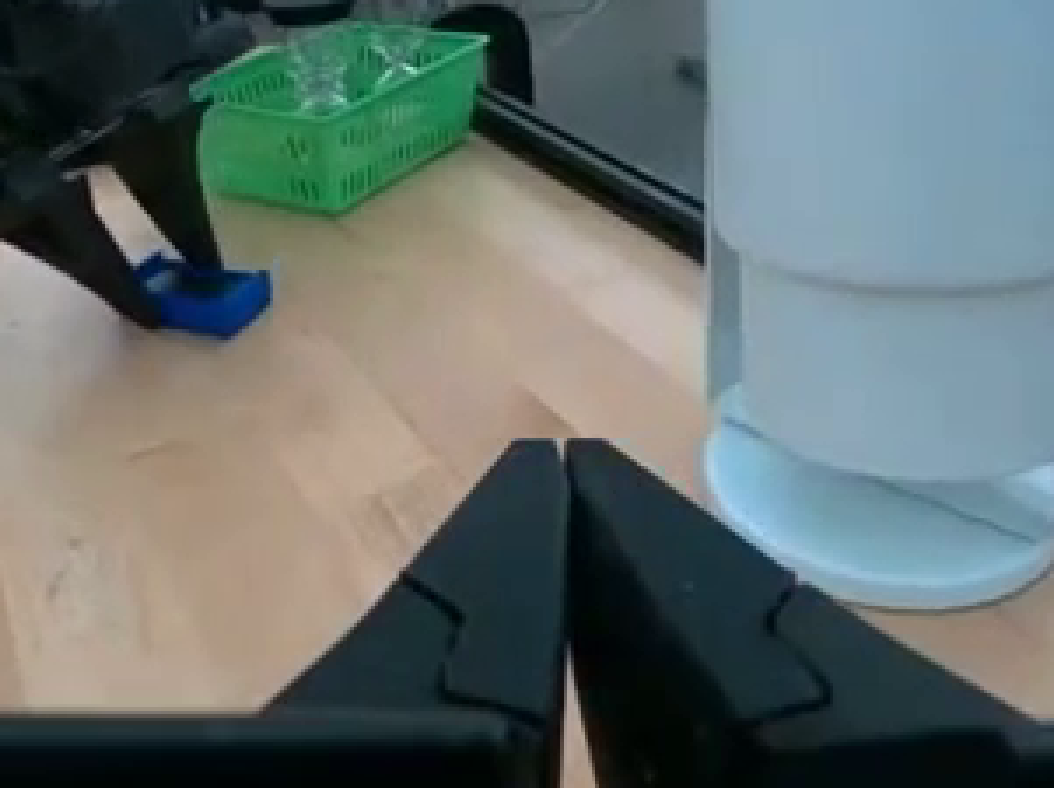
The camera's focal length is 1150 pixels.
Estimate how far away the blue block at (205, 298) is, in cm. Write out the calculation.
True span ≈ 5.1 cm
Opposite edges: (145, 288), (262, 308)
Span in pixels = √((262 - 145)² + (308 - 288)²) = 119 px
Distance = focal length × true span / span in pixels = 1150 × 5.1 / 119 = 49.3 cm
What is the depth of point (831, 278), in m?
0.269
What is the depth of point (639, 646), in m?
0.075
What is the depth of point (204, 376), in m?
0.443
